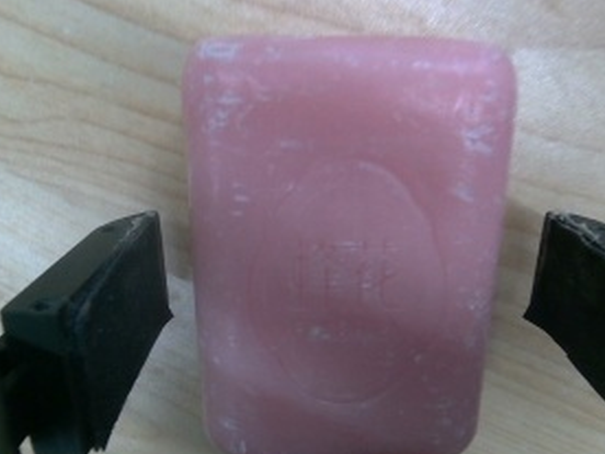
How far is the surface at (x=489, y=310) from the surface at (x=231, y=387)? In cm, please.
About 4.7 cm apart.

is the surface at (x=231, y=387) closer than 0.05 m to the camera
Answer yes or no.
No.

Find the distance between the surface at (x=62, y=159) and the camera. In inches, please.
I'd estimate 4.0 in.

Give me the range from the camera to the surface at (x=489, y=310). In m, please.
That's 0.081 m.

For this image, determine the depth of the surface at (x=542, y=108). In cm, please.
Maybe 9.4 cm.

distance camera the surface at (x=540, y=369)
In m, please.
0.110 m, roughly.

